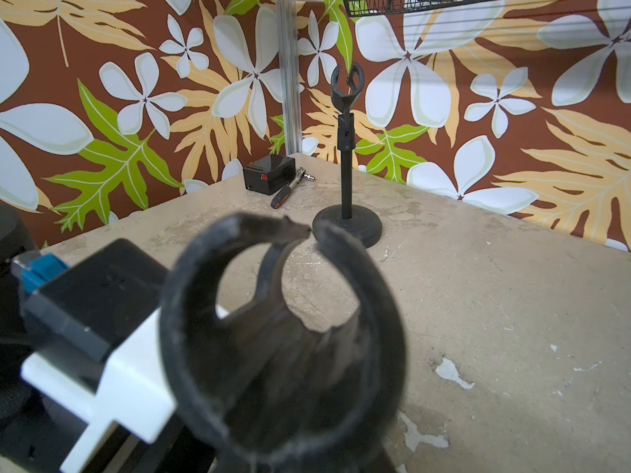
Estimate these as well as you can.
the spot at pixel (81, 292) to the spot at pixel (272, 180) dist (mm):
502
which farther the spot at pixel (200, 146) or the spot at pixel (81, 292):
spot at pixel (200, 146)
estimated depth of the spot at pixel (126, 101) (mm):
478
